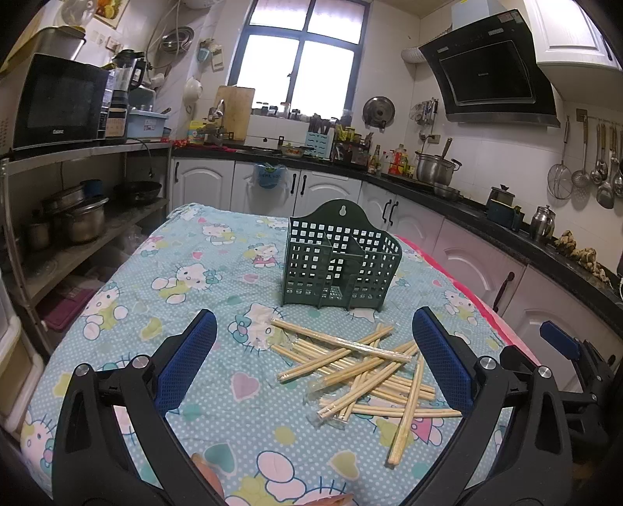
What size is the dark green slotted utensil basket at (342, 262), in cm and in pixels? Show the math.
Actual span ≈ 17.2 cm
Edges: (338, 306), (348, 200)
Span in the image = sqrt((348 - 338)^2 + (306 - 200)^2) = 106 px
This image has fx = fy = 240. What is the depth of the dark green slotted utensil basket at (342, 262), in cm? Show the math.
Distance from the camera = focal length * actual span / span in the image = 240 * 17.2 / 106 = 38.9 cm
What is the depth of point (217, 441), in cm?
14.3
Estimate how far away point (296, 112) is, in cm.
178.2
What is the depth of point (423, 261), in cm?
62.0
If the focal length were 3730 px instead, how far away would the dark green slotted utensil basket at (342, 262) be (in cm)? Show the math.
Distance from the camera = focal length * actual span / span in the image = 3730 * 17.2 / 106 = 605.2 cm
